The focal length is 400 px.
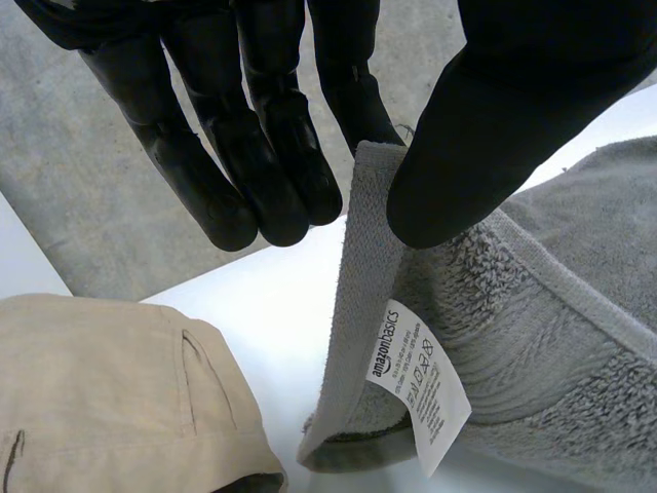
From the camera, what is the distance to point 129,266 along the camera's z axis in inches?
25.79

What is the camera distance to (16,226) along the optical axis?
22.52 inches

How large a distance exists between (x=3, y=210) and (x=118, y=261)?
6.45 inches

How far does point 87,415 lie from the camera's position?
0.222 metres

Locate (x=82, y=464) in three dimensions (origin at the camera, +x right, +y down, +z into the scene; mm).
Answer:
(-121, 106, 196)

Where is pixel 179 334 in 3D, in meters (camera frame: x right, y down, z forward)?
(-0.126, 0.071, 0.336)

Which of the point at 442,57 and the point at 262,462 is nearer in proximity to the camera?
the point at 262,462

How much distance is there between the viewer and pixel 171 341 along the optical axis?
1.051 feet

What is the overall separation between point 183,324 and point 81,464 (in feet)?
0.596

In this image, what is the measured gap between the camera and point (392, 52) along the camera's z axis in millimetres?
649

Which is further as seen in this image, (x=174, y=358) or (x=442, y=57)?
(x=442, y=57)

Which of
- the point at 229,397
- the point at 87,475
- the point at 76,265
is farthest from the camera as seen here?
the point at 76,265

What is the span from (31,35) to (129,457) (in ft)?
1.884

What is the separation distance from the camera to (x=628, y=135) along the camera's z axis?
66.1 cm

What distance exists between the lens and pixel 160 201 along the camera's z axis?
633mm

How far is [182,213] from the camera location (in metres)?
0.646

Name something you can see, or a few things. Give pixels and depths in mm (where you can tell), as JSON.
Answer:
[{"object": "beige garment", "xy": [104, 390], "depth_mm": 242}, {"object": "white label", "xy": [420, 383]}]

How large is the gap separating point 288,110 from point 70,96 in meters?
0.573
